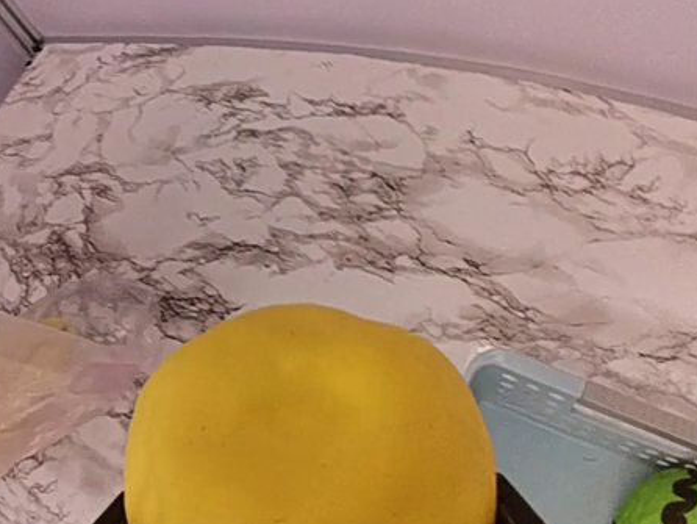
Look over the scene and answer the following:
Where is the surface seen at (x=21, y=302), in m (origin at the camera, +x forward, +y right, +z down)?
(0.476, -0.330, 0.044)

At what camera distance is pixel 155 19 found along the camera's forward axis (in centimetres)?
60.9

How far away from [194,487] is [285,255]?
0.369 m

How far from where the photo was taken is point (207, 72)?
1.822 ft

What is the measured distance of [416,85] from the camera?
1.594 ft

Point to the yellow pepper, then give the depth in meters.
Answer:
(311,474), 0.073 meters

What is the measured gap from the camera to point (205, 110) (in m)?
0.531

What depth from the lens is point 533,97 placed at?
45.4 cm

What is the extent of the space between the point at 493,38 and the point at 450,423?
46.6cm

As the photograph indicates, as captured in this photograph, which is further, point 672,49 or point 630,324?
point 672,49

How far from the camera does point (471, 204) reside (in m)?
0.422

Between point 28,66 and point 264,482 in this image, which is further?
point 28,66

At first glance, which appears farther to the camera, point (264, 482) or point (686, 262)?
point (686, 262)

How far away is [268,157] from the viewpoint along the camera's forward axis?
48.4 cm

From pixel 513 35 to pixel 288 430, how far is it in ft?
1.551

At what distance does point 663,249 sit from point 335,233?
10.40 inches

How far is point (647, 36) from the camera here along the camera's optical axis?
0.389m

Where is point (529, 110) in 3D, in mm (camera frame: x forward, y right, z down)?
(449, 162, -132)
